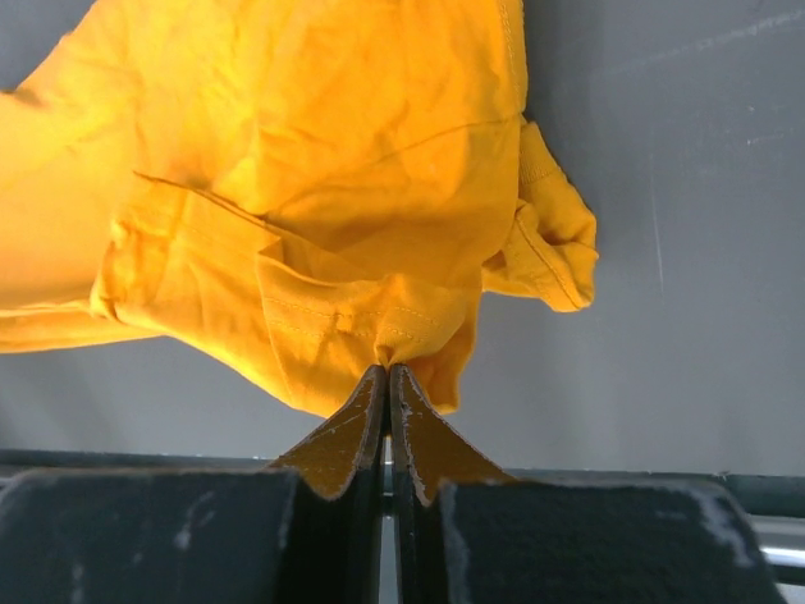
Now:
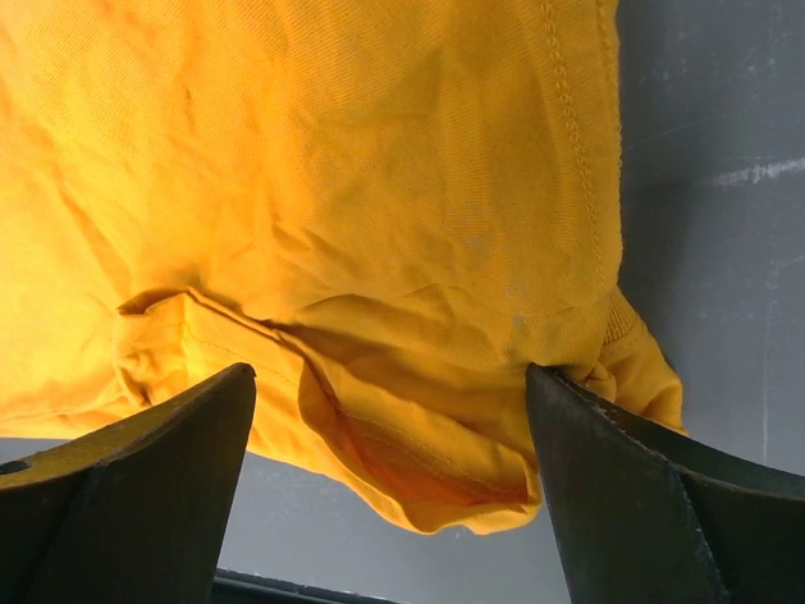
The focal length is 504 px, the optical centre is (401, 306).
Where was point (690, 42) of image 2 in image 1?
out of view
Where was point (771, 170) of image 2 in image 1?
[642, 62]
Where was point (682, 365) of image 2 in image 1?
[597, 208]
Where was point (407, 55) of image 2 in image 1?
out of view
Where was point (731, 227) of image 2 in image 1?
[621, 102]
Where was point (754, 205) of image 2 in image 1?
[633, 86]
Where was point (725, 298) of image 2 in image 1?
[622, 155]
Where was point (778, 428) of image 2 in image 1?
[666, 252]
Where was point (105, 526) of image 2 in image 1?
on the gripper
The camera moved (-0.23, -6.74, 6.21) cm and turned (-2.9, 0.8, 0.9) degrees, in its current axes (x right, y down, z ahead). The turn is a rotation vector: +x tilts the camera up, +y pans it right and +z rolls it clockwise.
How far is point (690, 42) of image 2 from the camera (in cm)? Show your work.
In image 1: out of view, so can't triangulate
Depth by eye ≈ 10.9 cm
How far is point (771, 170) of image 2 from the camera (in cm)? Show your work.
In image 1: (642, 62)
Lens distortion: small
Without the rotation = (642, 62) rotated by (2.9, -0.8, -0.9) degrees = (636, 28)
Parallax in y = 28 - 170 = -142 px
Pixels from centre = 28 - 306 = -278 px
Depth = (focal length × move down - pixels from centre × move ahead) / parallax = (504 × (-6.74) - (-278) × 6.21) / (-142) = (-3396.96 - (-1726.38)) / (-142) = -1670.58 / (-142) = 11.8 cm
